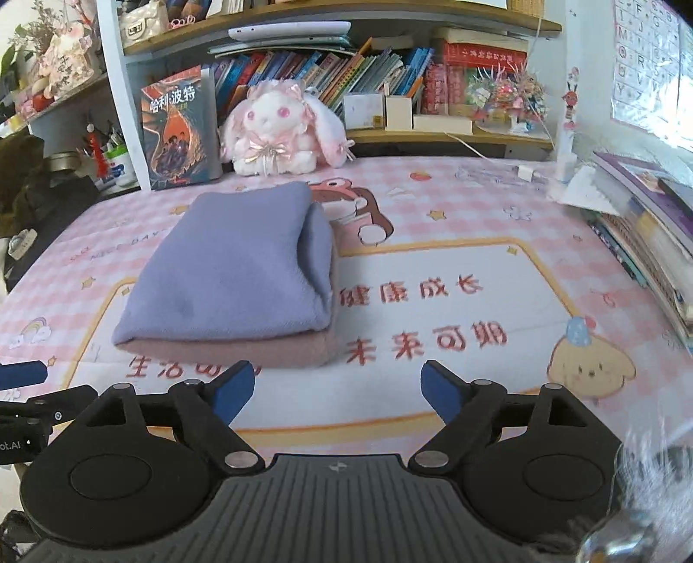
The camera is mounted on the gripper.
Distance (the surface at <102, 169>, the surface at <194, 102>) - 33.0 cm
the surface at <382, 97> z-depth - 57.0 cm
the surface at <59, 338> distance from viewpoint - 27.7 cm
measured depth of the surface at <565, 323> - 24.1 cm
lens-to-surface at <102, 169> distance - 59.8 cm
